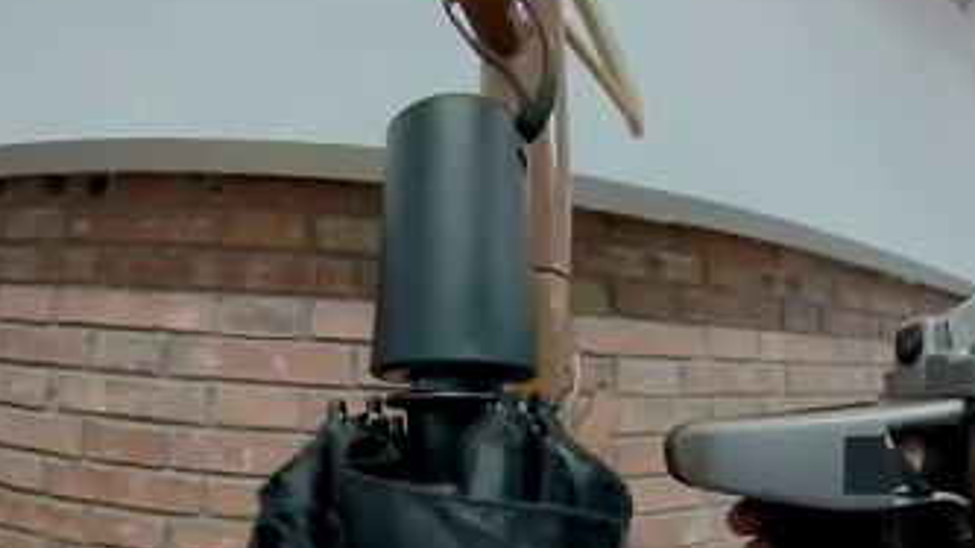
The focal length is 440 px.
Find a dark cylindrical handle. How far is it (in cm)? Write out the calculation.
Location: (458, 241)
Edge pixels: (382, 240), (528, 240)
Span in pixels = 528 - 382 = 146 px
Real span ~ 3.3 cm
Depth = focal length * real span / span in pixels = 440 * 3.3 / 146 = 9.9 cm
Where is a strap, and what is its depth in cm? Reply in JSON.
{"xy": [522, 65], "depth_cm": 13.9}
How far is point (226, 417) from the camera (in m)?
0.515
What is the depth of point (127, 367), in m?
0.495
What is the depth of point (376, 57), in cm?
44.8
